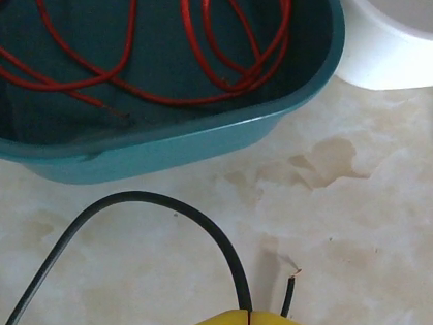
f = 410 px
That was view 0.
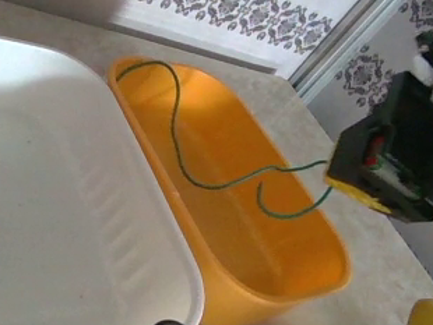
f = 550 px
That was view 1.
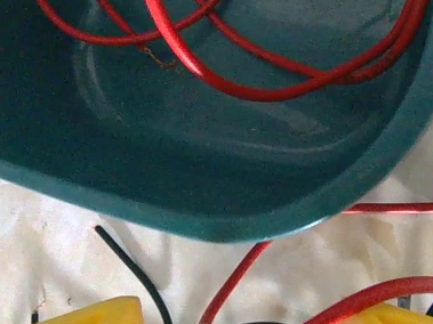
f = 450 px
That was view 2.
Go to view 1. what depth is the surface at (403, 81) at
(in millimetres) 345 millimeters
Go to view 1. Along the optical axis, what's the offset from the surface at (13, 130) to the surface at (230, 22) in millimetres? 340 millimeters
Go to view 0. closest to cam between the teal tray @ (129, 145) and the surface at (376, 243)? The teal tray @ (129, 145)
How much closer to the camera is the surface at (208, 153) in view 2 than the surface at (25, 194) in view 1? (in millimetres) 216 millimeters
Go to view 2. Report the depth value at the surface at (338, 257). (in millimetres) 149 millimeters
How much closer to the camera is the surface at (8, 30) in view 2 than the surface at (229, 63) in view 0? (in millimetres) 32 millimeters
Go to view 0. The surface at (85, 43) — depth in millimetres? 225 millimeters
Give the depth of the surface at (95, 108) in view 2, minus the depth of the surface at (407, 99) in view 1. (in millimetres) -154 millimeters
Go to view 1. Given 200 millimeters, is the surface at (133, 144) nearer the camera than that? No
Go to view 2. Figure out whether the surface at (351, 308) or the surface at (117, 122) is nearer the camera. The surface at (351, 308)
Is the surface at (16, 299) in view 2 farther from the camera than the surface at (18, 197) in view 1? No
